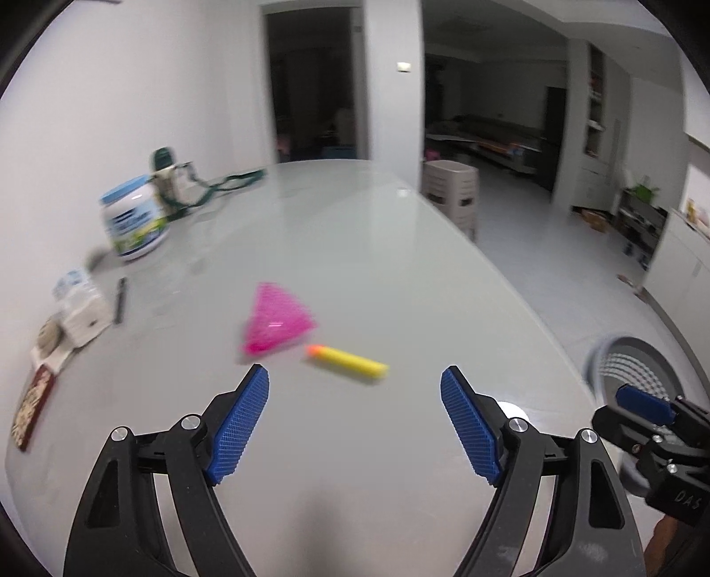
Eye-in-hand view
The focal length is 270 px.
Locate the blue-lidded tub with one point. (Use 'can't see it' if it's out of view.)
133,218

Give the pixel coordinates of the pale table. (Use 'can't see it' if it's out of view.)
355,231

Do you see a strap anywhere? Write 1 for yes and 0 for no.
1

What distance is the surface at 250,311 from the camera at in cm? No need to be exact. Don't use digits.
thirty-one centimetres

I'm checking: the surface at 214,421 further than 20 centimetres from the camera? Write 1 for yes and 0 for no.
0

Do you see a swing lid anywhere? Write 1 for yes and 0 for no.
0

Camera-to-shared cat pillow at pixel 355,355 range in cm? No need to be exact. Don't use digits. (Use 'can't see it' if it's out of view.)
can't see it

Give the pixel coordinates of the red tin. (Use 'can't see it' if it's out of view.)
can't see it

